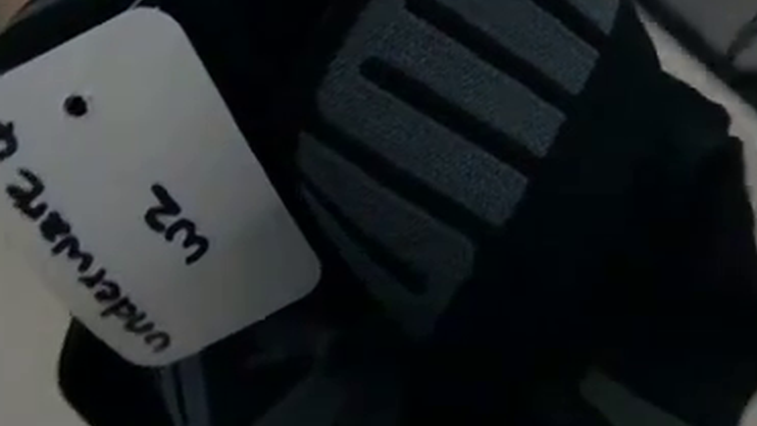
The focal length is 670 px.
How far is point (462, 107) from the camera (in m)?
0.098
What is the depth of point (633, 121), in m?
0.108
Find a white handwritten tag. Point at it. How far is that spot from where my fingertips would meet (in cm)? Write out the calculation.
Where the fingertips would meet: at (434, 311), depth ~ 10.9 cm
White handwritten tag: at (111, 170), depth ~ 10.2 cm
Forward = object depth - fingertip depth = 10.2 - 10.9 = -0.7 cm
Right of the fingertips ~ -5.1 cm
Down from the fingertips ~ -2.3 cm
Distance = sqrt(forward**2 + right**2 + down**2) = sqrt((-0.7)**2 + (-5.1)**2 + (-2.3)**2) = 5.6 cm
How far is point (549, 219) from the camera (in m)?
0.104
